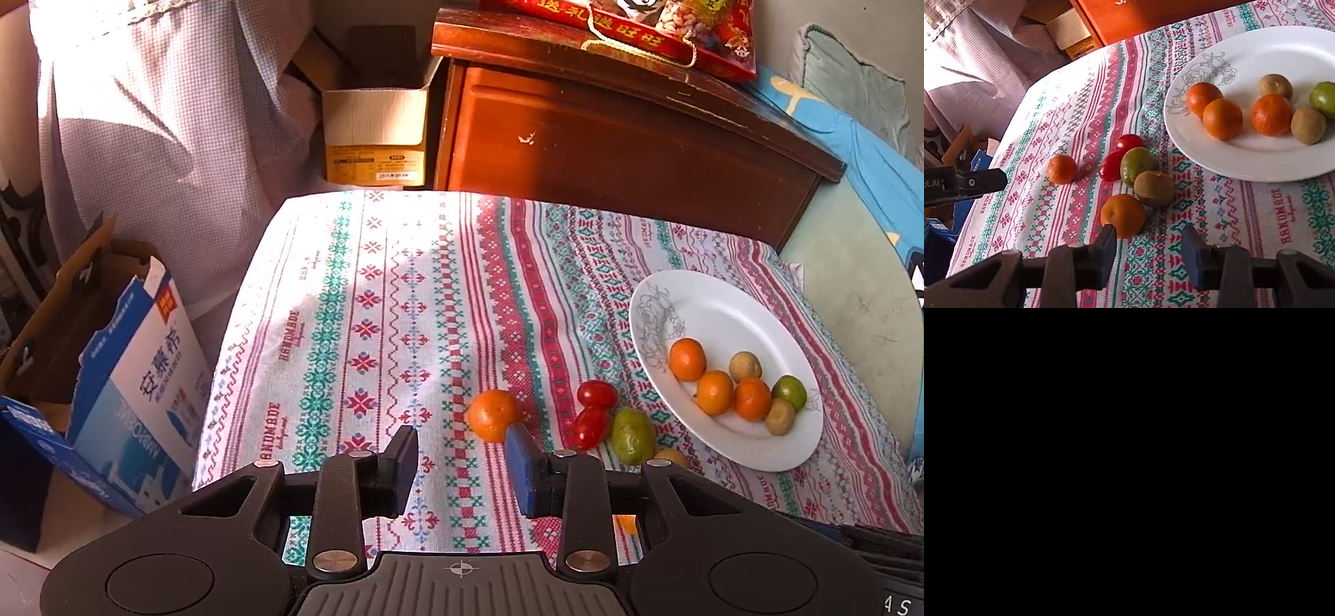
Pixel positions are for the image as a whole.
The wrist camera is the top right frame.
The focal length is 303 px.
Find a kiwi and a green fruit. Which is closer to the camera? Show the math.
Kiwi: pixel (1154, 187), depth ≈ 21.2 cm
Green fruit: pixel (1136, 165), depth ≈ 23.6 cm
Comparison: 21.2 < 23.6
Closer: kiwi
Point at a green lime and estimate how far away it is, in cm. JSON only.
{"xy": [1330, 101], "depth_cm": 18.3}
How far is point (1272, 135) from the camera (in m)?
0.21
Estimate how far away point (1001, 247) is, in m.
0.27
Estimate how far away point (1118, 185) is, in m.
0.26
